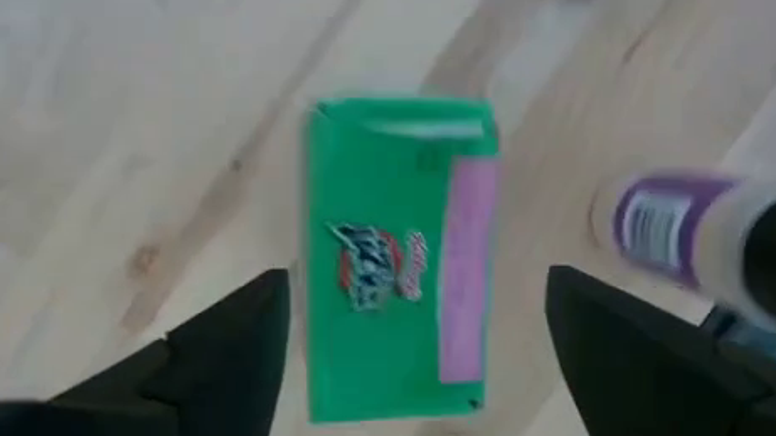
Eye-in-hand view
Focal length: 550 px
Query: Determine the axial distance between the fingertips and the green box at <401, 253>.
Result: About 1.5 centimeters along the axis.
